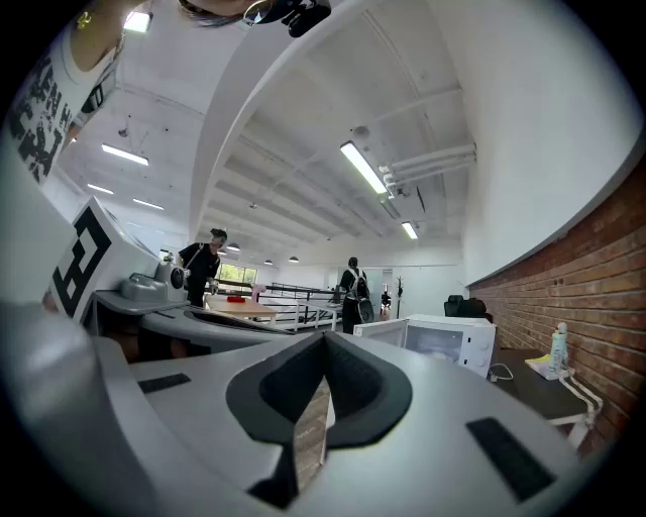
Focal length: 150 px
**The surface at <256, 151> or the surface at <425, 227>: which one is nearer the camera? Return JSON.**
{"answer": "surface at <256, 151>"}

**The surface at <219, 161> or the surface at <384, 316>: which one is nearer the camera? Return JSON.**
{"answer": "surface at <219, 161>"}

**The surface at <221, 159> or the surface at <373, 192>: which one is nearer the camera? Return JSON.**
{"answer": "surface at <221, 159>"}

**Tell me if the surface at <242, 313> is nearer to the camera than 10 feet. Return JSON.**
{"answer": true}

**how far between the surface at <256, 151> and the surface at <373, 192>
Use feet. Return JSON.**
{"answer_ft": 8.9}

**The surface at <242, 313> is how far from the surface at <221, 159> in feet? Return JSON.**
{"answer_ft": 9.4}

